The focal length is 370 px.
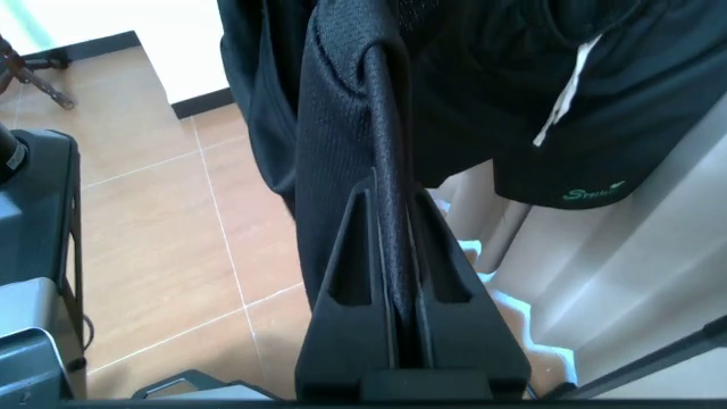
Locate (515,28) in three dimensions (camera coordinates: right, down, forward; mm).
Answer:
(171, -200, 413)

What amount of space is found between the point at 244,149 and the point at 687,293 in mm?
1487

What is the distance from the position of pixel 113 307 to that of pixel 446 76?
1247 mm

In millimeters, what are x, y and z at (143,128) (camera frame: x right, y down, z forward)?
(-1014, -353, 1669)

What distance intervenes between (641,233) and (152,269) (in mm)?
1365

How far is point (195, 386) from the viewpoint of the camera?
0.852m

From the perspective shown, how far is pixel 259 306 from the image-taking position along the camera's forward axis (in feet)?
3.815

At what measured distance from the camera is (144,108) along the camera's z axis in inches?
69.13

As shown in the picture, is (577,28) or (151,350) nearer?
(577,28)

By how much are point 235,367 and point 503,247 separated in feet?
2.743

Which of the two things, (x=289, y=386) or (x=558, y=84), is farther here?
(x=289, y=386)

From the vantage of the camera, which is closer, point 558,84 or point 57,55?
point 558,84

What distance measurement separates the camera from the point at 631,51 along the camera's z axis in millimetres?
430

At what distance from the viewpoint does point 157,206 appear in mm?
1406

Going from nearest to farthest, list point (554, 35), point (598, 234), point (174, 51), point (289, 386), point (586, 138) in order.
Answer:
1. point (554, 35)
2. point (586, 138)
3. point (598, 234)
4. point (289, 386)
5. point (174, 51)

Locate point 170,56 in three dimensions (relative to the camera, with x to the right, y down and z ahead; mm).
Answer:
(-831, -643, 1561)

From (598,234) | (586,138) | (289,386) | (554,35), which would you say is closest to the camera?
(554,35)

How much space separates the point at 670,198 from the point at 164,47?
175.7 centimetres

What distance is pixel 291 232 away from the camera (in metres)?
1.320

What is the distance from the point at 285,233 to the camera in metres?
1.319

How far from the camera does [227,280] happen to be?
3.995ft

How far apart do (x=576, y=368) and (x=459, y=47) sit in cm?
99.4

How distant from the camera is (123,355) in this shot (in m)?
1.077
